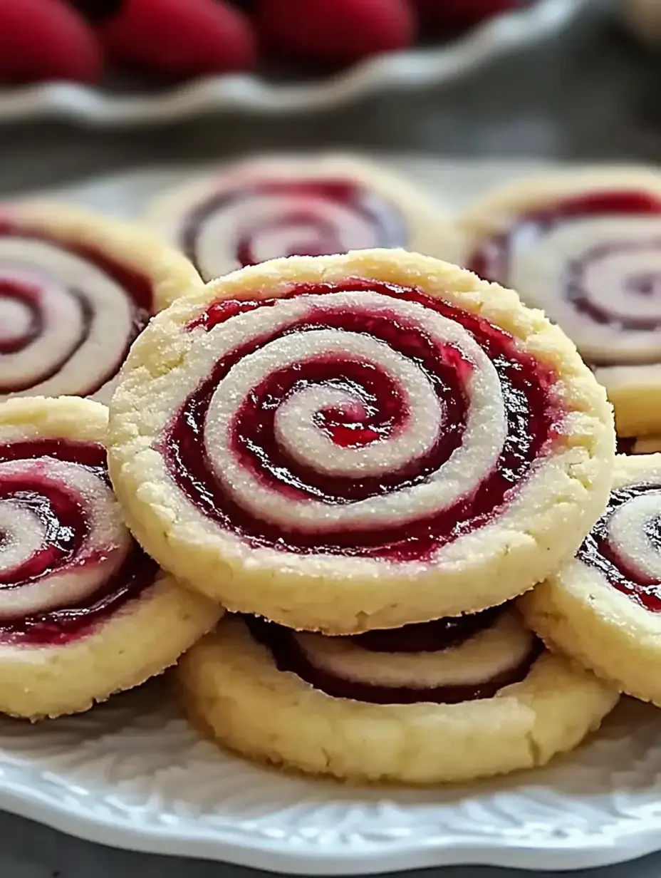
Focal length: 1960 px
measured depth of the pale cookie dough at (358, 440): 25.5 cm
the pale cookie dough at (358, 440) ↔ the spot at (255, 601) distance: 2.7 cm
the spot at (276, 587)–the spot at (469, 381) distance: 4.1 cm
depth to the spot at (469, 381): 26.0 cm
